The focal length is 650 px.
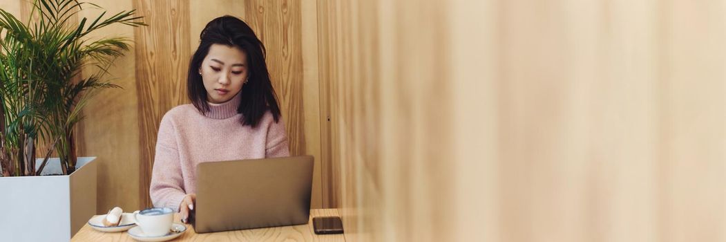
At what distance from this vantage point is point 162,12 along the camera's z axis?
3.32 meters

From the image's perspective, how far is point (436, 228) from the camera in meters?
0.42

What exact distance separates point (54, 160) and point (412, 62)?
3.12 m

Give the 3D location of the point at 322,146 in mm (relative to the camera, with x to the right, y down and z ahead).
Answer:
(-210, 133, 3322)

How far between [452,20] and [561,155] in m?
0.16

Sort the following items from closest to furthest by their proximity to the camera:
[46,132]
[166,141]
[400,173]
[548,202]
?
[548,202] < [400,173] < [166,141] < [46,132]

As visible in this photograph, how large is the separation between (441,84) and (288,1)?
10.1ft

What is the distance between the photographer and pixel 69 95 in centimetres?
330

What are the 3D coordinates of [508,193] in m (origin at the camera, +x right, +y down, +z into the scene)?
(0.06, 0.03, 0.26)

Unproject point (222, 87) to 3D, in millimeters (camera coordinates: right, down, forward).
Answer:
(-562, -134, 2584)

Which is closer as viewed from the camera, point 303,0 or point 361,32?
point 361,32

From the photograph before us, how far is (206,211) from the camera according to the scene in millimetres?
1691

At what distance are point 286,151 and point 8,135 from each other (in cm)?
125

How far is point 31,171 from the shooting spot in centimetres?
292

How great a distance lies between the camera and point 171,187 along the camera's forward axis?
2.48m

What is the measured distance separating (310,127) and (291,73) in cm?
31

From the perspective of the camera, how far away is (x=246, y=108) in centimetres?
269

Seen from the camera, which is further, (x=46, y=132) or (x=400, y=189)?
(x=46, y=132)

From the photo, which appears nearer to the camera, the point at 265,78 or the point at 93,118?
the point at 265,78

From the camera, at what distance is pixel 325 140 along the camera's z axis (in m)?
2.93

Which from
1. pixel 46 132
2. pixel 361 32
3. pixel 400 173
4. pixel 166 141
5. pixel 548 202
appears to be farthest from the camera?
pixel 46 132

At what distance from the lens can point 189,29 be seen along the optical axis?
3348 millimetres

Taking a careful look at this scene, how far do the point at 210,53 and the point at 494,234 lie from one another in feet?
7.94
